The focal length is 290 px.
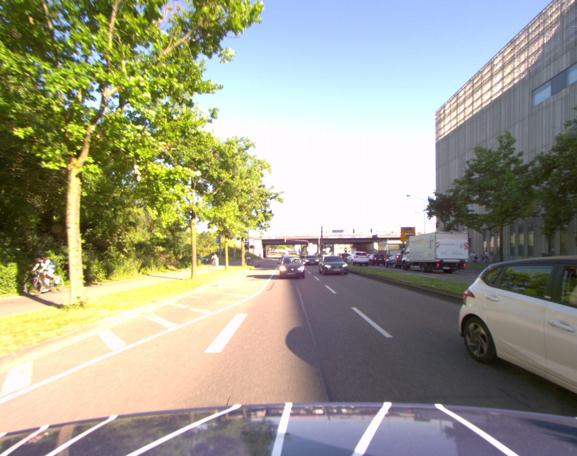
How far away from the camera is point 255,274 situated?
25.2 meters

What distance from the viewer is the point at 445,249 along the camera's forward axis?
19829 mm

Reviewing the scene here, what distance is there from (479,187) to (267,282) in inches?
909

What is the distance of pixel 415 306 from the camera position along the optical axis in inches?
335

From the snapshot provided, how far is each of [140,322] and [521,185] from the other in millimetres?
24680

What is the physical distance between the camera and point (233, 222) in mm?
25431

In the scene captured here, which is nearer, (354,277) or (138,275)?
(354,277)

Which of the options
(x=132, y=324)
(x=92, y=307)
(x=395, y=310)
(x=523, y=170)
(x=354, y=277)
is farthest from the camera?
(x=523, y=170)

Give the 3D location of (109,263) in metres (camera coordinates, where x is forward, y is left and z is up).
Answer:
(17.93, 11.07, -2.23)

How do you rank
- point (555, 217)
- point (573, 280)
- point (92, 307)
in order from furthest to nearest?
point (555, 217)
point (92, 307)
point (573, 280)

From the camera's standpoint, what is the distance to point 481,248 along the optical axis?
1605 inches

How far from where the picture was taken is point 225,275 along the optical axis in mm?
21934

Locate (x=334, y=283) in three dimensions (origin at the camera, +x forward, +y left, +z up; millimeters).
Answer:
(15724, -2523, -3079)

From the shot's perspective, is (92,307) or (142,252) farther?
(142,252)

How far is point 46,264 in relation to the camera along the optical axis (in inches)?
445

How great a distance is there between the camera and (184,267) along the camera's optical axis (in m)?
30.7

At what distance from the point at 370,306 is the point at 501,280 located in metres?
5.24

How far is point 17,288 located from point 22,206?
360 centimetres

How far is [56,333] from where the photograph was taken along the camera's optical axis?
19.8ft

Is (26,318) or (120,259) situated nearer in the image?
(26,318)

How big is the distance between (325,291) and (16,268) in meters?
12.7

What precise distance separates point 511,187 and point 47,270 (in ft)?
104

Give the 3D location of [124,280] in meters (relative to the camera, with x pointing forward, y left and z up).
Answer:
(17.99, 10.22, -3.32)
